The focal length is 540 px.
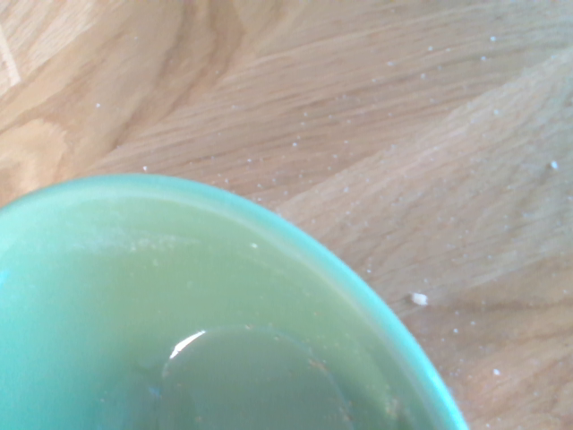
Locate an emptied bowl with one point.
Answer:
(134,305)

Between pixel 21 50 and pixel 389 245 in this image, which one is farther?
pixel 21 50

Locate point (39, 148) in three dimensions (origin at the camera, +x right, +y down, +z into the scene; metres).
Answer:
(-0.100, -0.025, 0.221)

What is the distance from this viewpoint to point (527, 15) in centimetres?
16.1

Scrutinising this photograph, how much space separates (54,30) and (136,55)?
0.04 meters

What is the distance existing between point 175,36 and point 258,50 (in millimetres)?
35

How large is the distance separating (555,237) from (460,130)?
1.62 inches

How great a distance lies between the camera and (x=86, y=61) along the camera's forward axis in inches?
8.48

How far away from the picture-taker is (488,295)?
161 mm

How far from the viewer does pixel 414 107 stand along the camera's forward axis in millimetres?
171

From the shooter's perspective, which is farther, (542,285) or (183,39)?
(183,39)

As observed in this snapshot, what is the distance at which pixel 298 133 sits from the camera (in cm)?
18.4

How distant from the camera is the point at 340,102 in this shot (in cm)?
18.0

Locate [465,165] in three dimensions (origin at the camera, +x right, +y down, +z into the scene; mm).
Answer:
(54, -14, 165)

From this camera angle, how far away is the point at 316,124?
182mm

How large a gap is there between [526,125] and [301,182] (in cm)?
7.1

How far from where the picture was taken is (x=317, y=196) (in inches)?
7.11
